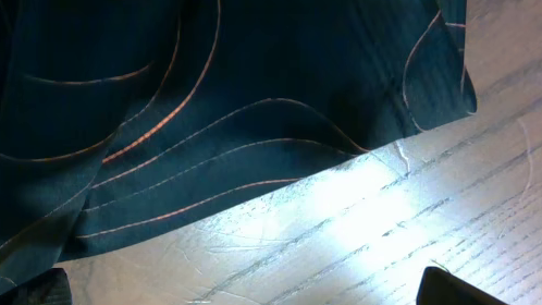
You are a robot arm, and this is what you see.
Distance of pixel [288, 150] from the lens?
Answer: 10.3 centimeters
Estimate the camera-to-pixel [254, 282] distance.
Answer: 13.8 centimeters
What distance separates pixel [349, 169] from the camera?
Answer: 12.1 centimeters
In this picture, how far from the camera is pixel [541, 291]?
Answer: 16.1 centimeters
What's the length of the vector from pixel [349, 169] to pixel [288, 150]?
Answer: 2.8 centimeters
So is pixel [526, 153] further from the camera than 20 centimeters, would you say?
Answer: no
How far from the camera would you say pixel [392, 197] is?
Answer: 12.9 centimeters
